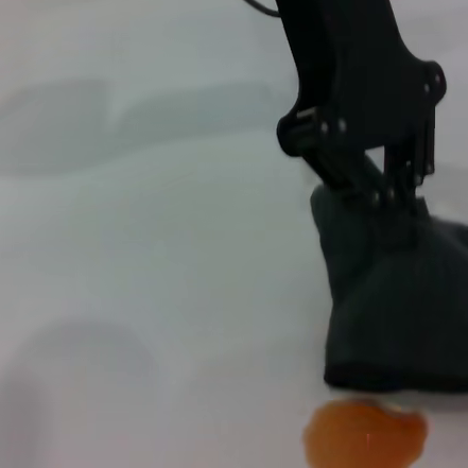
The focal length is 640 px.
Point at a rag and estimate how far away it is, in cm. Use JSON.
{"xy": [420, 310], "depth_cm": 29.0}
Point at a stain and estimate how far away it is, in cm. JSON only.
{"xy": [366, 437], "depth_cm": 29.1}
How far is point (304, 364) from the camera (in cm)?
32.0
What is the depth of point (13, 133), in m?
0.48
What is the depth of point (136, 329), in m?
0.34
